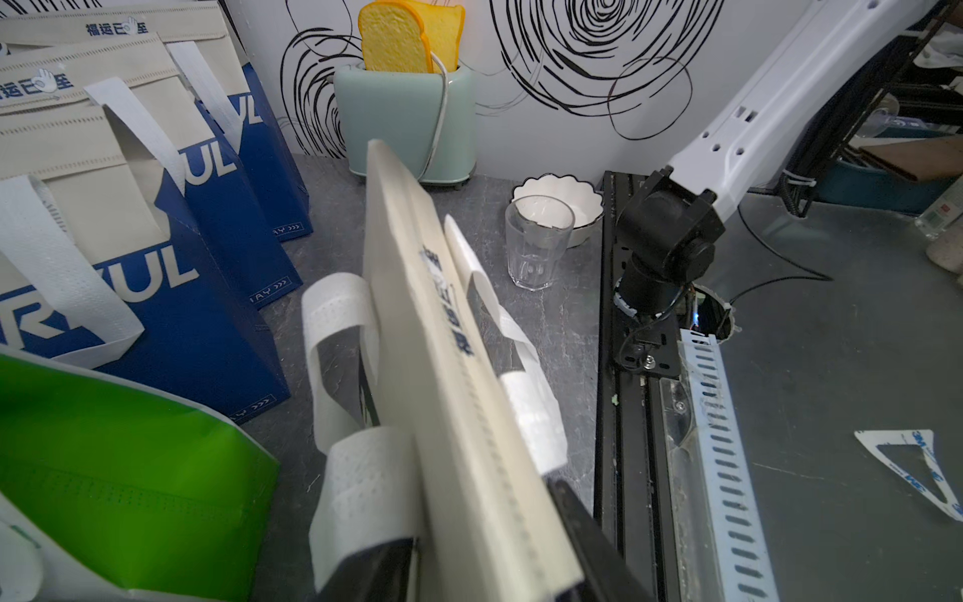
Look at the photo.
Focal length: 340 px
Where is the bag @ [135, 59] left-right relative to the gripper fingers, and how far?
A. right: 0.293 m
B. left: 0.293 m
B
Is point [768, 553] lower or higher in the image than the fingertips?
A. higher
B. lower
B
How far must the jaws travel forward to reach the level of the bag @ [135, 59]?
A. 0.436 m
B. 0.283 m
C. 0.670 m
B
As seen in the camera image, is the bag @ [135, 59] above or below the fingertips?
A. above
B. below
A
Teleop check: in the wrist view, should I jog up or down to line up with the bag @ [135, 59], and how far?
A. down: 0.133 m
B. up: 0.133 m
B
